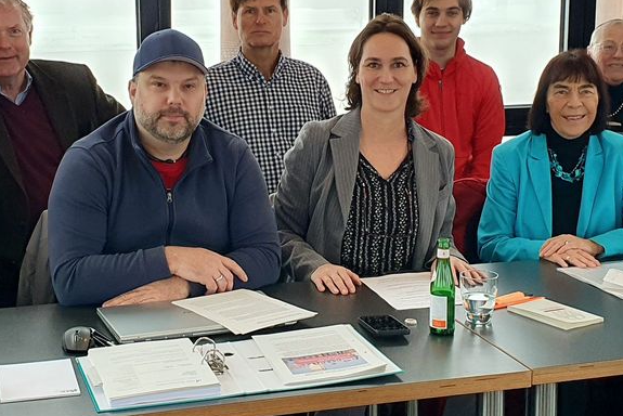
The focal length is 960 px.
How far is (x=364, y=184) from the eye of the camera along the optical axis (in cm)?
284

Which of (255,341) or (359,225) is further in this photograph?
(359,225)

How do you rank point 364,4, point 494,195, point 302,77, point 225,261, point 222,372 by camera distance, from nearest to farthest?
point 222,372, point 225,261, point 494,195, point 302,77, point 364,4

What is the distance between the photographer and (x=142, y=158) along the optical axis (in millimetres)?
2549

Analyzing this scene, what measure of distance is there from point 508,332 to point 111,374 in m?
0.92

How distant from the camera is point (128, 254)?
96.5 inches

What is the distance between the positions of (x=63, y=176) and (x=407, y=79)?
1045mm

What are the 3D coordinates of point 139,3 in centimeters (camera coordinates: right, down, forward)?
(-77, -91, 425)

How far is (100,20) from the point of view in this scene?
4.26 meters

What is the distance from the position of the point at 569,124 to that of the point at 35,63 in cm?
182

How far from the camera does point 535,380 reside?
6.73 ft

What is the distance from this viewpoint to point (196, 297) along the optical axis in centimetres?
243

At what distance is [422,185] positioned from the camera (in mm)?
2833

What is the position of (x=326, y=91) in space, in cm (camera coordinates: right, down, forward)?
(6, -47, 383)

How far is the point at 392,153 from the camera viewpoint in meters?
2.90

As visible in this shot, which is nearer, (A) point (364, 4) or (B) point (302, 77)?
(B) point (302, 77)

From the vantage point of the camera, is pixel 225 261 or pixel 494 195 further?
pixel 494 195

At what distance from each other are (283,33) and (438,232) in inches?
74.5

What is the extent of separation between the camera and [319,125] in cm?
291

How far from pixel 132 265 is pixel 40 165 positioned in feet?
3.23

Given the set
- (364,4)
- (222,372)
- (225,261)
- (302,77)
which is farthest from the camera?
(364,4)

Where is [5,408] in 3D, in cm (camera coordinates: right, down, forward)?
(-57, 37, 182)

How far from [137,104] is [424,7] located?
5.61ft
